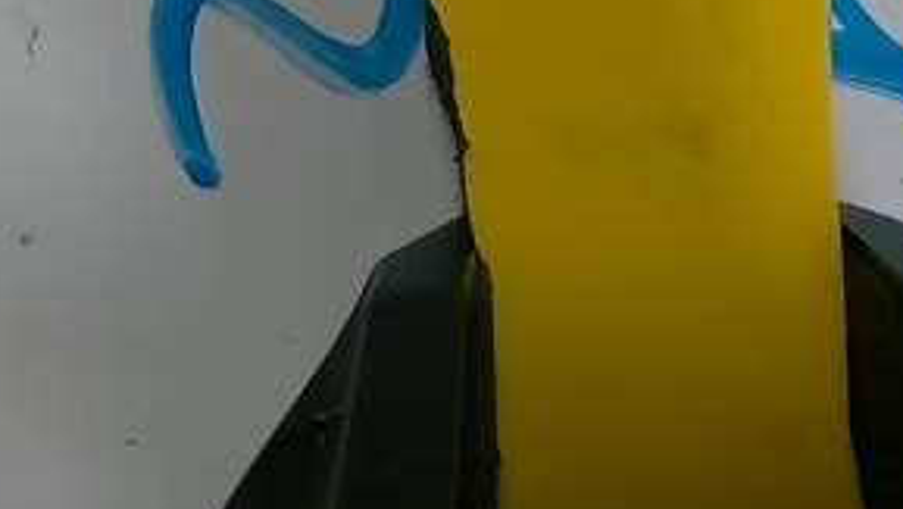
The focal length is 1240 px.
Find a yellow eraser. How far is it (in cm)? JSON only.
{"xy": [651, 373], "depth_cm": 8.2}
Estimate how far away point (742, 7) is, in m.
0.09
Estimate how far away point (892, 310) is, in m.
0.08
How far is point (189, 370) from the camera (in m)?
0.13
